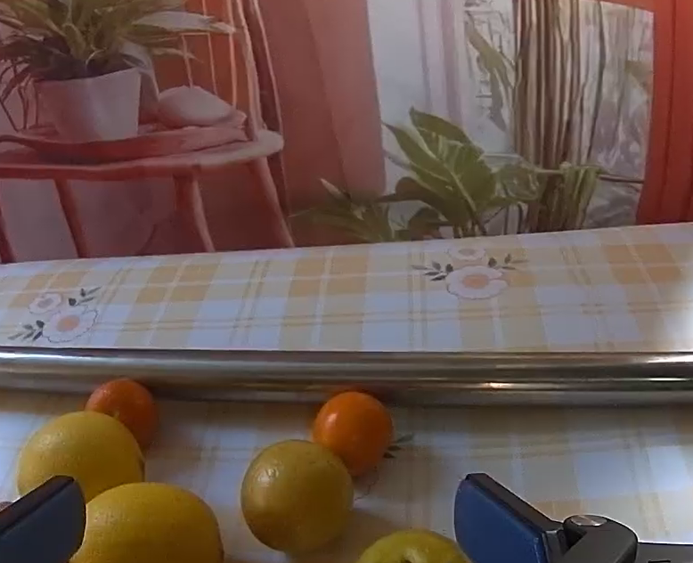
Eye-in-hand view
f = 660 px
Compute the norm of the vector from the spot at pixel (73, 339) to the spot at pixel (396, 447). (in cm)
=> 22.7 cm
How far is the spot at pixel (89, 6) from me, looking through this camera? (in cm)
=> 64.3 cm
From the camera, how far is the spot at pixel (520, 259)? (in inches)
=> 17.1 in
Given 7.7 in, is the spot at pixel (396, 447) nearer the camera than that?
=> no
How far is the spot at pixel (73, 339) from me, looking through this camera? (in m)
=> 0.407 m
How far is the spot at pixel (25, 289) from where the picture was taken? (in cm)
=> 46.5 cm
